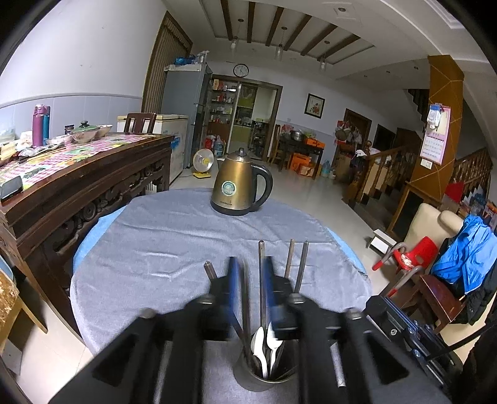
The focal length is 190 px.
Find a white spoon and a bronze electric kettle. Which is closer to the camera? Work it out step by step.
White spoon: pixel (257, 340), depth ~ 18.4 cm
Bronze electric kettle: pixel (235, 185), depth ~ 63.3 cm
Compare the depths: 18.4 < 63.3
Closer to the camera: white spoon
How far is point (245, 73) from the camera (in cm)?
366.4
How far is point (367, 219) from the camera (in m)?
2.430
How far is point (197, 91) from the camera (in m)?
2.384
